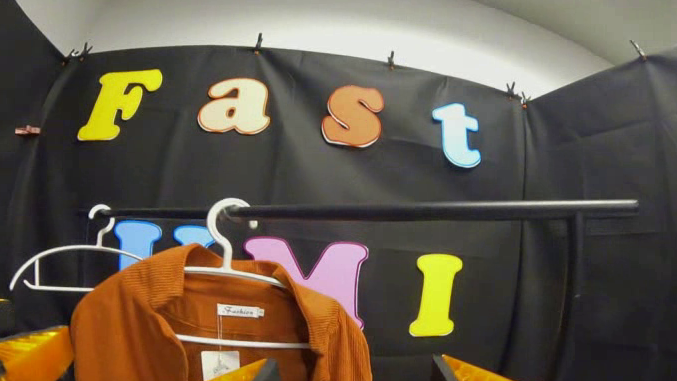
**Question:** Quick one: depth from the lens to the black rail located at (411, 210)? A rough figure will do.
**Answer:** 28 centimetres

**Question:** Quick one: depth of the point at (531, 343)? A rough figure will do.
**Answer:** 82 centimetres

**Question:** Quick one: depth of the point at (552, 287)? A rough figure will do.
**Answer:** 85 centimetres

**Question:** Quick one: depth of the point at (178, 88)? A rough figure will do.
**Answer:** 94 centimetres

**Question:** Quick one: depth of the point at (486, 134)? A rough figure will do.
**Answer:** 113 centimetres

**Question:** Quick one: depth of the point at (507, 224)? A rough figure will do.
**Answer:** 102 centimetres

